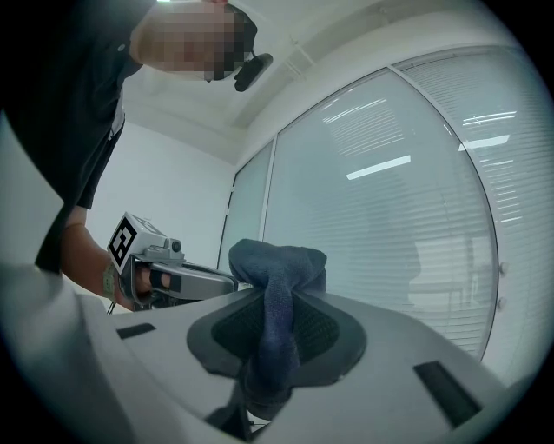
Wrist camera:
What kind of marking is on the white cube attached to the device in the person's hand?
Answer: A black and white square marker pattern
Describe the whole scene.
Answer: A person with a blurred face leans in from the left, holding a hand-held gripper over a light-coloured surface. A bunched dark blue fabric item sits in front of the camera, between two dark gripper jaws. Behind are a white wall and large glass panels with blinds and reflected ceiling lights.
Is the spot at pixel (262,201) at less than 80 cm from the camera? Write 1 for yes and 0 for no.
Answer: 0
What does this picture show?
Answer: A fisheye view shows a person in dark clothing holding a gripper device beside a dark blue piece of fabric on a light surface.
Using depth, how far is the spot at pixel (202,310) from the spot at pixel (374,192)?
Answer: roughly 56.8 cm
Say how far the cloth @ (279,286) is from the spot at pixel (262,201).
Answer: roughly 95.3 cm
